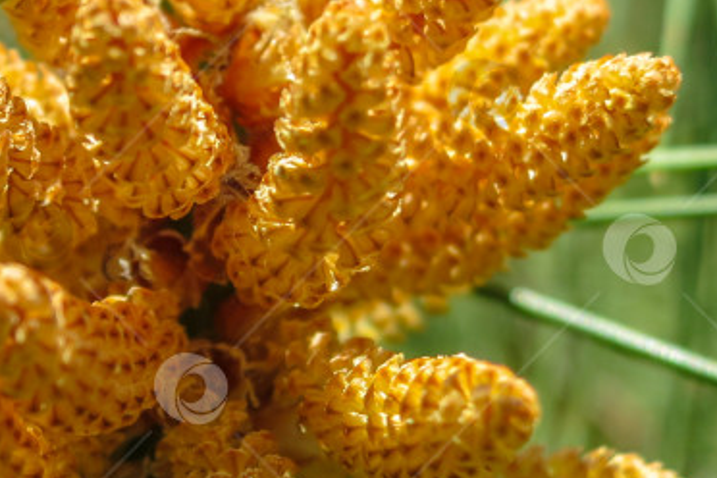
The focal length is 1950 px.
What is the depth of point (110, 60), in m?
0.104
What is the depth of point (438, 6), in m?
0.113
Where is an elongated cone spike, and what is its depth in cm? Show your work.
Position in the image: (322, 166)
Edge pixels: (280, 301), (372, 8)
Apparent size = √((372 − 280)² + (301 − 8)²) = 307 px
Real size ≈ 1.7 cm
Depth = focal length × real size ÷ apparent size = 1950 × 1.7 ÷ 307 = 10.8 cm
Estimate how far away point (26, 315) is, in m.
0.102
